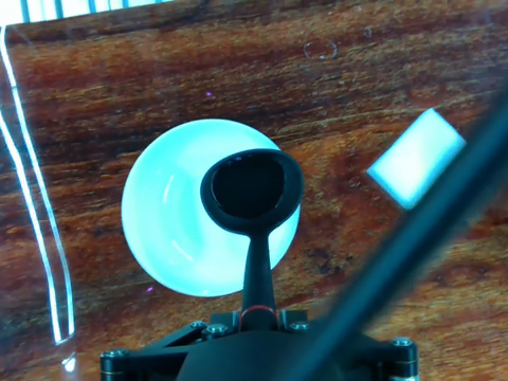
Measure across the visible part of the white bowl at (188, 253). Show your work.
True span ≈ 17.9 cm
Edges: (170, 288), (213, 120)
Span in pixels = sqrt((213 - 170)^2 + (288 - 120)^2) = 173 px
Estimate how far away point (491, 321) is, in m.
0.586
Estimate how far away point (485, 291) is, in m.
0.587
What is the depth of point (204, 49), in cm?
58.7
